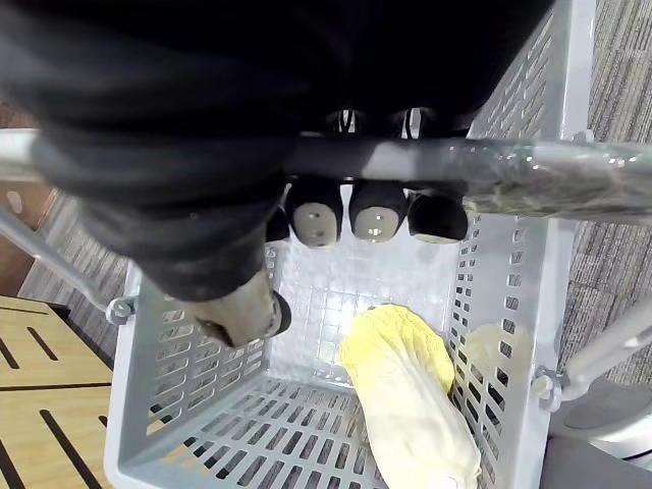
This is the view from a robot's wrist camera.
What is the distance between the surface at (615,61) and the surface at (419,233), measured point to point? ~0.932 m
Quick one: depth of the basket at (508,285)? 0.193 m or so.
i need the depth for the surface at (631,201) Around 0.071 m.
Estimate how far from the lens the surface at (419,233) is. That's 0.097 m.
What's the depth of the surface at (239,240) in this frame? Somewhere near 0.064 m.
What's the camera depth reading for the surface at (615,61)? Its depth is about 0.656 m.
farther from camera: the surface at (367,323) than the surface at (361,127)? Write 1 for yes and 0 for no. 1
